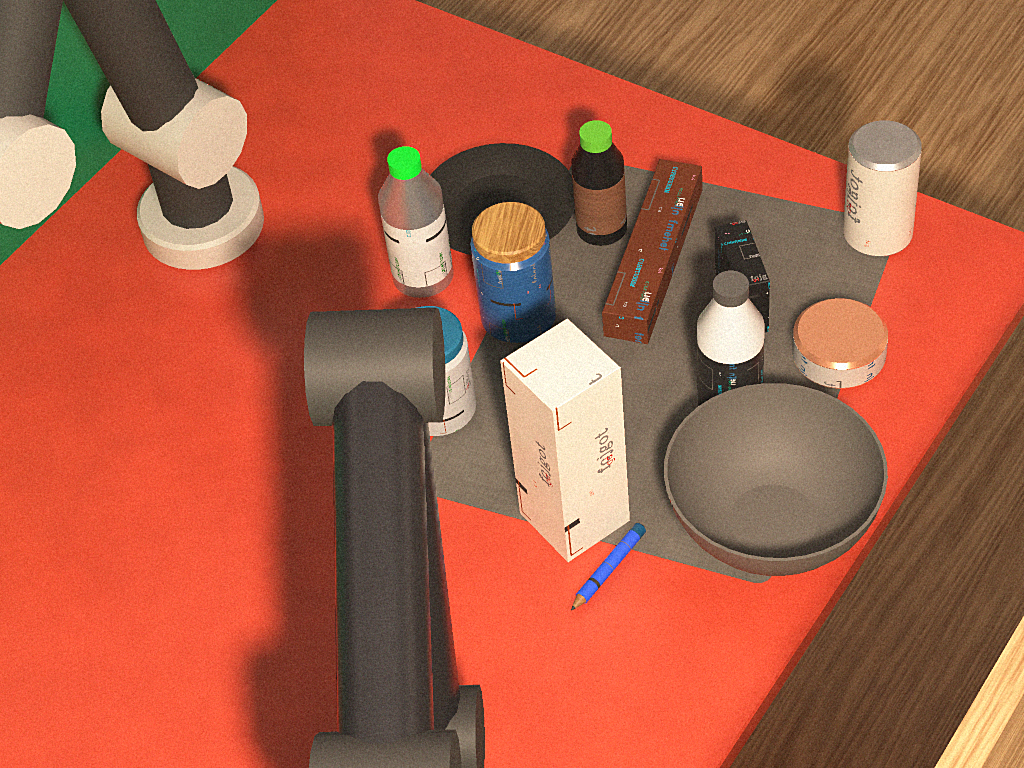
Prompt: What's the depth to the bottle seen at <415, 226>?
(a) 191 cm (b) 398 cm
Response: a

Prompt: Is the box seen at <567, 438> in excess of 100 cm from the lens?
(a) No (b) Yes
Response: b

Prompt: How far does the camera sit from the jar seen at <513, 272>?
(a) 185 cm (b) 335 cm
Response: a

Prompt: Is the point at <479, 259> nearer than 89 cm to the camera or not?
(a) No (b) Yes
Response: a

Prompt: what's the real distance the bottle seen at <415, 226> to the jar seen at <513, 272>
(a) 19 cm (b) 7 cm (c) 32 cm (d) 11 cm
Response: d

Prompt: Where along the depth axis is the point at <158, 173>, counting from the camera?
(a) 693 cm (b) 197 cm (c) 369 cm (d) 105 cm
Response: b

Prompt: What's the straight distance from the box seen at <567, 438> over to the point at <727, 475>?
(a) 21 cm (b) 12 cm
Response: a

